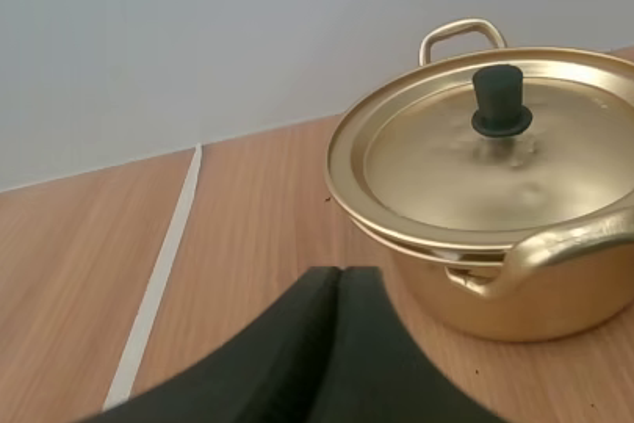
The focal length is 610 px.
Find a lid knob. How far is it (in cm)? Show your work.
Location: (500, 101)
Edges: (501, 65), (501, 137)
Apparent span = 137 − 65 = 72 px
True span ≈ 3.2 cm
Distance = focal length × true span ÷ apparent span = 610 × 3.2 ÷ 72 = 27.1 cm
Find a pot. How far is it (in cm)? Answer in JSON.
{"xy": [523, 220], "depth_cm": 23.3}
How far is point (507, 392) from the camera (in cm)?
25.3
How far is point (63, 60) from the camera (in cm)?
45.8
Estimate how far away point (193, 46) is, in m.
0.463
